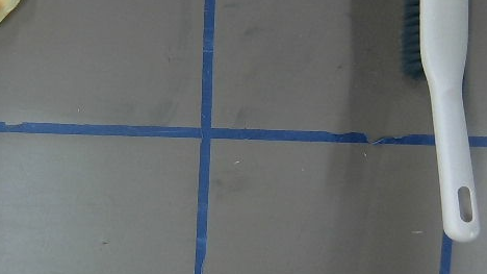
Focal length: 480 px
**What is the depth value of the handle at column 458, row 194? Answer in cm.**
It's roughly 38.2 cm from the lens.

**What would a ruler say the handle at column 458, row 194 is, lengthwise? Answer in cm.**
Approximately 12.2 cm.

